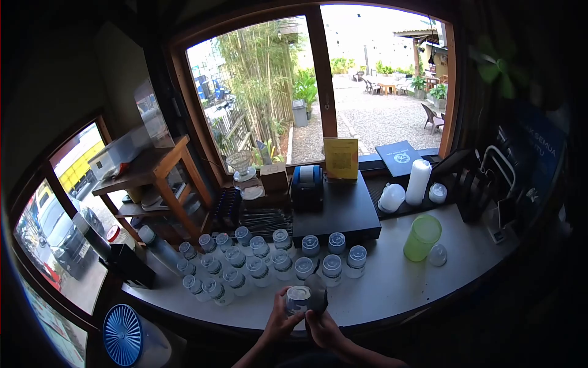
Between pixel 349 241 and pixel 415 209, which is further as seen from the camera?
pixel 415 209

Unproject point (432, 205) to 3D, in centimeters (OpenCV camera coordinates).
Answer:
(71.4, 13.6, 75.7)

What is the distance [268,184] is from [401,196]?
611 mm

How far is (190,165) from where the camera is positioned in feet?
2.565

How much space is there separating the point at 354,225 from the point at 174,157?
75.4 cm

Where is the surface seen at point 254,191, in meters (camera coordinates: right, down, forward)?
(-0.180, 0.058, 0.880)

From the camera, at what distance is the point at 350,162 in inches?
32.21

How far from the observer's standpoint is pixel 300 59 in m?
5.973

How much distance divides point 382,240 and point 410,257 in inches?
5.89

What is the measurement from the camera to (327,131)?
91.6 centimetres

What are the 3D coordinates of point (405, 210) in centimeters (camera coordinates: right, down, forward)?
(54.4, 15.0, 78.0)

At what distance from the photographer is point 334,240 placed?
604 mm

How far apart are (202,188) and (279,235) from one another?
18.16 inches

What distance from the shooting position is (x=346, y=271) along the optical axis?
0.599 meters

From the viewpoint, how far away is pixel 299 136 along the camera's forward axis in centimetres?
414.0

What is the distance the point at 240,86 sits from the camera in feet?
9.395

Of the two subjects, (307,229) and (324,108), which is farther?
(324,108)

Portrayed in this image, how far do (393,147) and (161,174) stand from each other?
1.228 m

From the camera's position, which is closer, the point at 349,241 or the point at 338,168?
the point at 349,241

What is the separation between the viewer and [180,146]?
68.2 cm

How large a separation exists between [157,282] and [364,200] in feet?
3.423
